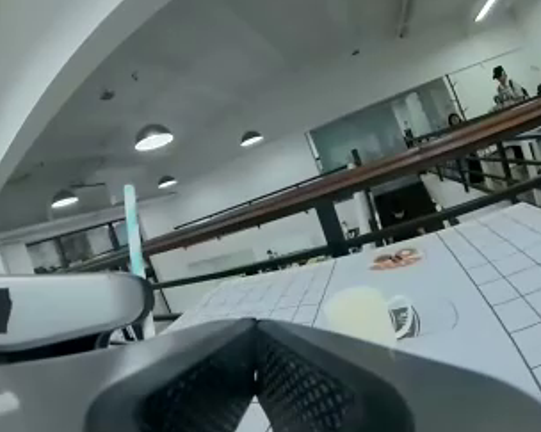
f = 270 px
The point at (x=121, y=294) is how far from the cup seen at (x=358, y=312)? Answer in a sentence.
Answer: In the real scene, the cup seen at (x=358, y=312) and the point at (x=121, y=294) are separated by 30.8 cm, point to point.
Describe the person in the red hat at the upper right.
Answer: The person at the upper right is wearing a dark hat, not a red one.
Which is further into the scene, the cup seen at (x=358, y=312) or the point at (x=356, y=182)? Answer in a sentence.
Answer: Between the point at (x=356, y=182) and the cup seen at (x=358, y=312), the one that lies farther from the camera is the point at (x=356, y=182).
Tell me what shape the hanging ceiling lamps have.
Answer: They are rounded domes.
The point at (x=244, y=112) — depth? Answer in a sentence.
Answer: The distance between the lens and the point at (x=244, y=112) is 499.0 cm.
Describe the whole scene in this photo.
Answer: A dark gripper with textured inner surfaces points over a white tabletop marked with a grid of black lines, where a pale cup and a small brownish item sit. Behind it is a large white indoor space with railings and glass panels. A person wearing a dark hat is visible at the upper right.
